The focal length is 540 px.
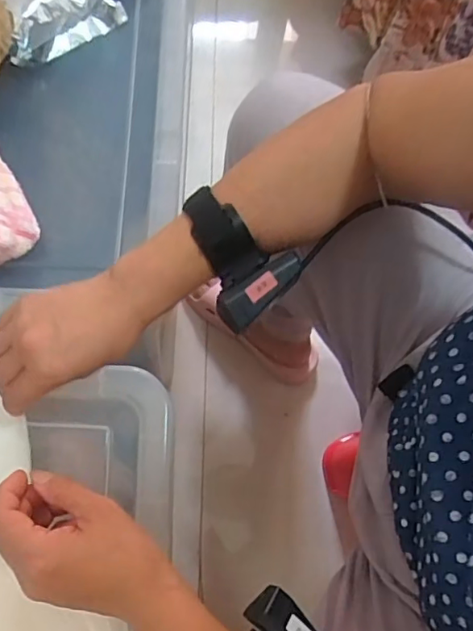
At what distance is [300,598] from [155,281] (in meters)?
0.60

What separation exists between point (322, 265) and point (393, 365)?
0.11 m

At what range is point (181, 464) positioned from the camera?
83.8 cm

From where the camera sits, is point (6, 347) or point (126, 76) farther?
point (126, 76)

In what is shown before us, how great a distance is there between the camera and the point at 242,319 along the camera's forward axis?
404 millimetres

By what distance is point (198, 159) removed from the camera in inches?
41.58

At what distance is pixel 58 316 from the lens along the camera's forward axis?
36.8cm

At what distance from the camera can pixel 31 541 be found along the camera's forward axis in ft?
0.97

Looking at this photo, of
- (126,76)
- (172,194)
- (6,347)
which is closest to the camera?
(6,347)

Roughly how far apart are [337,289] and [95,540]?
320mm

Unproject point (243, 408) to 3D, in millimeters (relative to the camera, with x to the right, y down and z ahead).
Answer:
(10, 156, 860)

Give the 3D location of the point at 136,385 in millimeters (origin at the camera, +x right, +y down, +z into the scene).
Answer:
(-90, 65, 471)

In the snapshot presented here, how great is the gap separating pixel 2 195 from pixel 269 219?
0.801ft

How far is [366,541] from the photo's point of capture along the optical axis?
0.48 metres

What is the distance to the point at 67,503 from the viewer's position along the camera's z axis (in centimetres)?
32.4

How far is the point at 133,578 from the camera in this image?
0.991ft

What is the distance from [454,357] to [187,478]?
22.48 inches

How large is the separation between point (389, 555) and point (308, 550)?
36.6cm

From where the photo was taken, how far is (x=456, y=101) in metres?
0.33

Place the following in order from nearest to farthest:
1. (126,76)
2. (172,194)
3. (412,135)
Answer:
1. (412,135)
2. (172,194)
3. (126,76)

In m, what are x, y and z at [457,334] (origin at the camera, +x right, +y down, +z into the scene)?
(0.149, 0.016, 0.375)

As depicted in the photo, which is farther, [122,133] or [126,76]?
[122,133]

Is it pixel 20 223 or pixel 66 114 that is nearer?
pixel 20 223
